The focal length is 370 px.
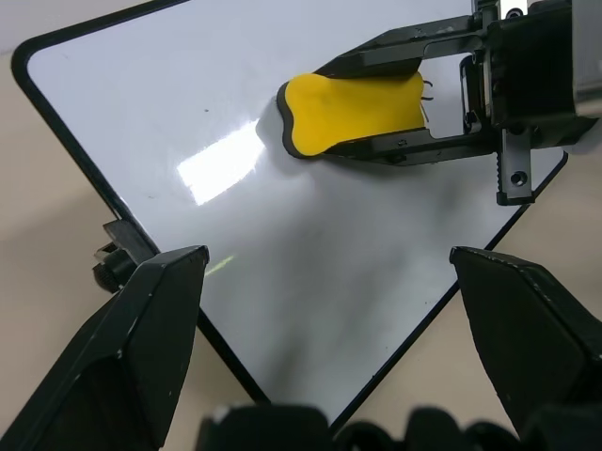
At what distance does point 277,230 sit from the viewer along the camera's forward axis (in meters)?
0.154

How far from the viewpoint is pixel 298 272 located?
0.510 ft

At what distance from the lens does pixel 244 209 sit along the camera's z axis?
14.8 cm

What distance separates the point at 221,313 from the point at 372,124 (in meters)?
0.103

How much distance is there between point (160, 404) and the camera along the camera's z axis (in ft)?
0.229

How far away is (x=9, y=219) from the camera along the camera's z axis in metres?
0.196

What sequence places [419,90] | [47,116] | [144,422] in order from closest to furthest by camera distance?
[144,422]
[47,116]
[419,90]

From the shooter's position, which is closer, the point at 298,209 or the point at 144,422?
the point at 144,422

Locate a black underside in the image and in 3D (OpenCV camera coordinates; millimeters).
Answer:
[286,121], at (-6, -45, 158)

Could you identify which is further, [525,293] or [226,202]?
[226,202]

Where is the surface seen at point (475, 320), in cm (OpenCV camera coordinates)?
(4.4, 2.4, 9.3)

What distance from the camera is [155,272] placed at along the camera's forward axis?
0.074 meters

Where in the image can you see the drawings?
(428,90)

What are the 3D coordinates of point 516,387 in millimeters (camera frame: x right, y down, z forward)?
(45, 33, 76)

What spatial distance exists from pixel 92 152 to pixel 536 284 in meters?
0.132

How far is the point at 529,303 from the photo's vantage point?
7.2 centimetres

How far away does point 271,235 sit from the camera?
15.2 cm

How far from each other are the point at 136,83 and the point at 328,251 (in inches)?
3.94

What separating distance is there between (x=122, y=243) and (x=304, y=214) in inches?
2.86
